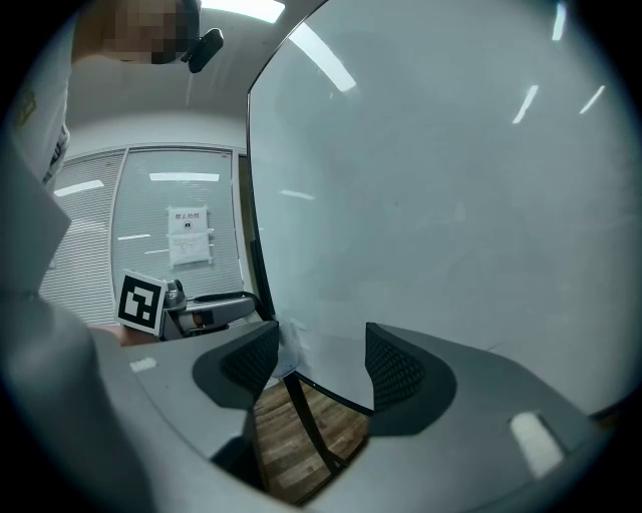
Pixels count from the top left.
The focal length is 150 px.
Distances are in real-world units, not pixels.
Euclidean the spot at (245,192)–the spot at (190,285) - 96.7 cm
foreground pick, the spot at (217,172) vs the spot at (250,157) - The spot at (250,157)
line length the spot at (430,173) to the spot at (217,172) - 166.8 cm
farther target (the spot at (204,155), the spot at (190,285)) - The spot at (204,155)
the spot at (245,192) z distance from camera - 134.4 cm
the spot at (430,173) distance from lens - 9.7 cm
